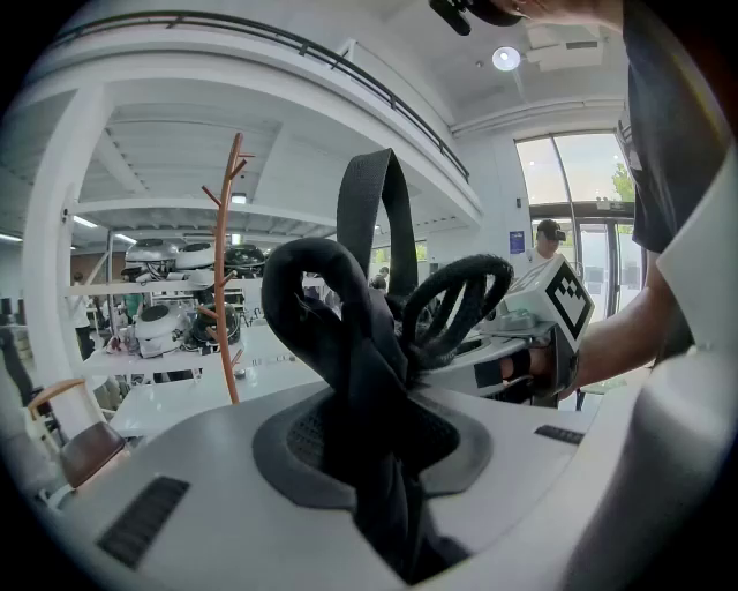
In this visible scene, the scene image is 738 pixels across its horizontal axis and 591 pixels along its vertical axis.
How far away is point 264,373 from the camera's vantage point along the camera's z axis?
1365mm

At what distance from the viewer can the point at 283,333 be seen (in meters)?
0.081

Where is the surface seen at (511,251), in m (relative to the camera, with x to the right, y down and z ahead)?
(3.255, -1.019, 3.324)

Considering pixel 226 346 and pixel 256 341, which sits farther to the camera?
pixel 256 341

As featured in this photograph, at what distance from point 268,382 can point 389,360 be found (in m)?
1.603

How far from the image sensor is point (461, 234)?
3.983 metres

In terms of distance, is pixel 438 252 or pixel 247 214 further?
pixel 438 252

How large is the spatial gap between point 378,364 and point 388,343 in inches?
0.45

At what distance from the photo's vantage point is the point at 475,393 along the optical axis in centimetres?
10.7

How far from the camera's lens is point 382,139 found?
1.395m

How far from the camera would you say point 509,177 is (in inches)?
120.55

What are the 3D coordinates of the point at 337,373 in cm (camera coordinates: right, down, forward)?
(-1.7, 4.0, 8.5)

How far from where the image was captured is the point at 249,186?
2.226 m

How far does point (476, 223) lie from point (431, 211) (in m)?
1.116

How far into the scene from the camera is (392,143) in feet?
4.911

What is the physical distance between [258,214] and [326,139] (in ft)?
3.788

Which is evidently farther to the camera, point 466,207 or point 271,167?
point 466,207
